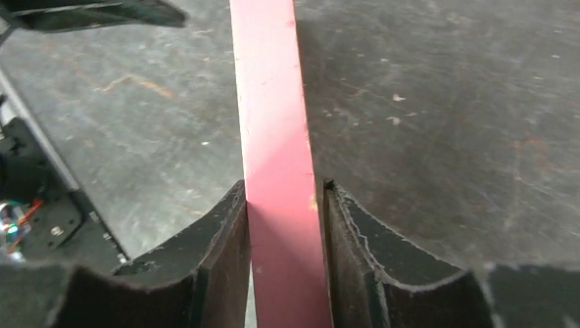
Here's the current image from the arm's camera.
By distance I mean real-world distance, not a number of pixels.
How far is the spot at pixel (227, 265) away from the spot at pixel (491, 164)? 15.1 in
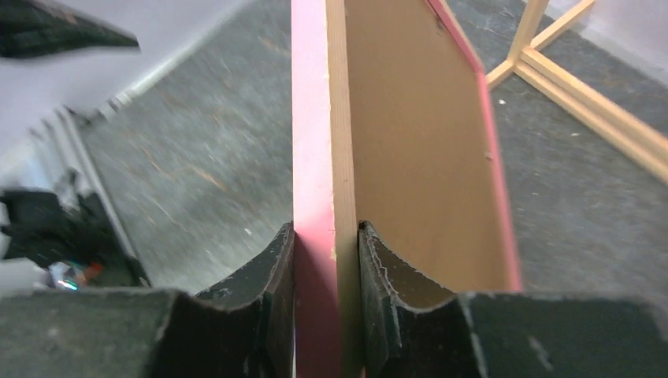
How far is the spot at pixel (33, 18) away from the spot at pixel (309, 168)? 7.8 in
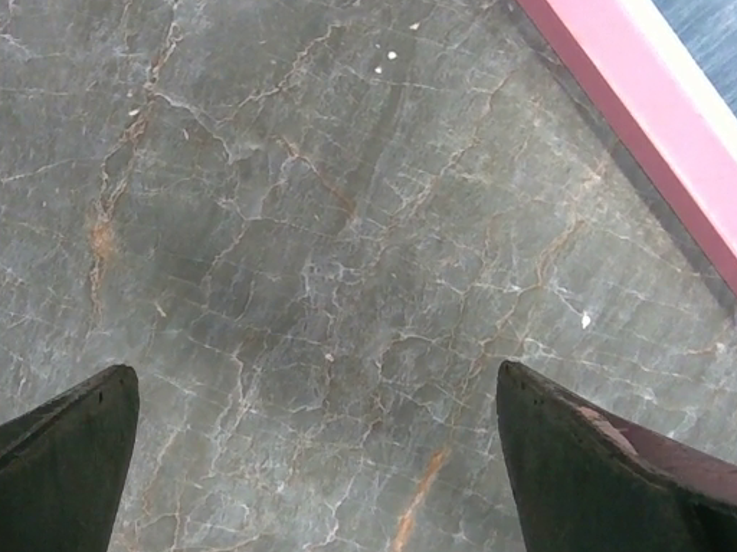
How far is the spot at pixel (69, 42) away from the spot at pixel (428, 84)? 5.5 in
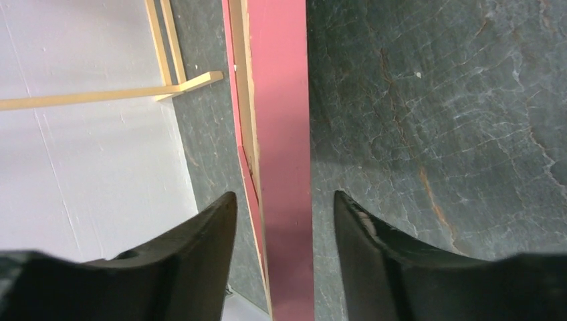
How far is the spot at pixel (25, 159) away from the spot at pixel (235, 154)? 14.8 in
